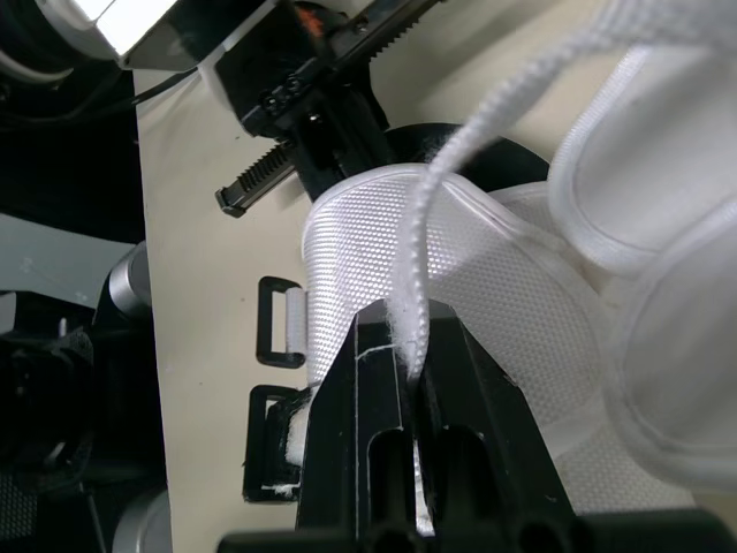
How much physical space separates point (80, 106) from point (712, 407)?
391 millimetres

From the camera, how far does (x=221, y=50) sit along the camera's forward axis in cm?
15.1

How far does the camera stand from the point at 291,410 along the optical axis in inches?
5.34

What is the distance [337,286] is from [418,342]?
6.7cm

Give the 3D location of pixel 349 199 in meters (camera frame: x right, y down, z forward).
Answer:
(-0.007, -0.024, 0.137)

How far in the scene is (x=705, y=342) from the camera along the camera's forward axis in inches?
4.57

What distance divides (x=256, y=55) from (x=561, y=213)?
0.110m

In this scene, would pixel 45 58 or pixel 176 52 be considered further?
pixel 45 58

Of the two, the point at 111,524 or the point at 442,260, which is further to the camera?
the point at 111,524

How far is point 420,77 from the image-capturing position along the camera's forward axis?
0.686 feet

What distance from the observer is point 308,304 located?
0.146 metres

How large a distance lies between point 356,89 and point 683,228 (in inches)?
4.48

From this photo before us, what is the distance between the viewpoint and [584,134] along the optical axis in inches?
5.02

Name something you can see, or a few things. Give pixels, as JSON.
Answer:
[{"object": "padded white strap", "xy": [484, 128]}]

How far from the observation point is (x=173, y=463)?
0.702ft

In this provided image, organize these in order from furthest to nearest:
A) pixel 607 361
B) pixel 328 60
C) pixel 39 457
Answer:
pixel 39 457 → pixel 328 60 → pixel 607 361

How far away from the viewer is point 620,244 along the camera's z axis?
121 millimetres

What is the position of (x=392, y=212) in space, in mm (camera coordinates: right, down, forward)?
(6, -19, 132)
